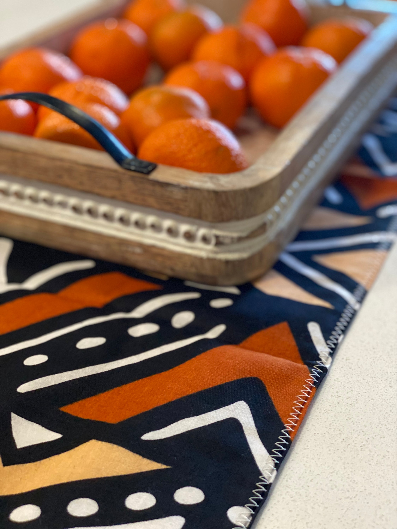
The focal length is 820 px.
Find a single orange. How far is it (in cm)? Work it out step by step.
Location: (195, 147)
Edge pixels: (145, 140), (242, 152)
Span in pixels = sqrt((242 - 145)^2 + (152 - 140)^2) = 98 px
Physical span ≈ 6.2 cm
Distance from the camera = focal length * physical span / span in pixels = 820 * 6.2 / 98 = 51.9 cm
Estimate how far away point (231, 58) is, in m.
0.686
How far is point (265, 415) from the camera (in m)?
0.441
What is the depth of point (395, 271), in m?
0.556
